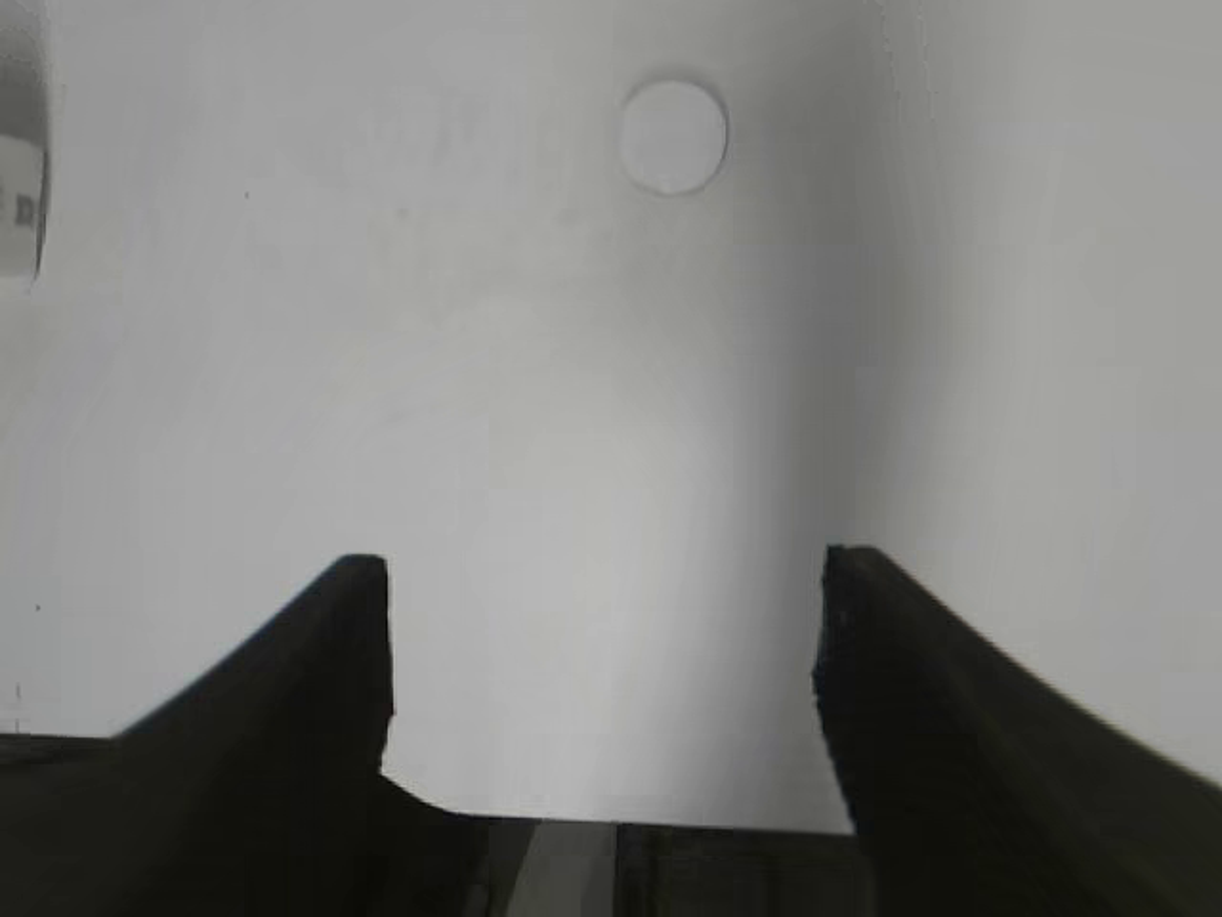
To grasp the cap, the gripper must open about 3.9 cm.
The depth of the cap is 33.6 cm.
